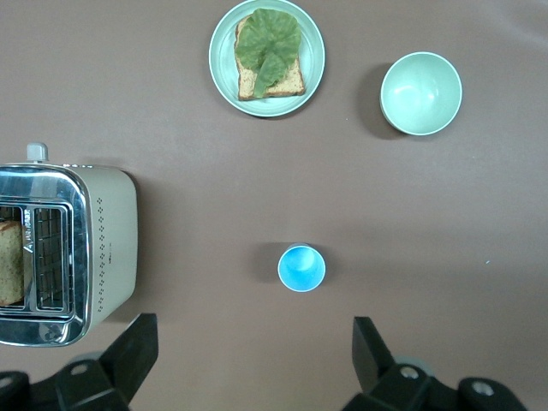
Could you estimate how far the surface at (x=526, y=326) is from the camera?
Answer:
~25.3 inches
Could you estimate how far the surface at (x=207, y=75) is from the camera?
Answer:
~23.3 inches
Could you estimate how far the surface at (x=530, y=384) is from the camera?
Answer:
~25.8 inches
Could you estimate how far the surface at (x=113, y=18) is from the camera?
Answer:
~22.9 inches
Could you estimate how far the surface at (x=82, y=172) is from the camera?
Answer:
~18.2 inches
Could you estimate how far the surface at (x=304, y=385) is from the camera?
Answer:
~25.6 inches
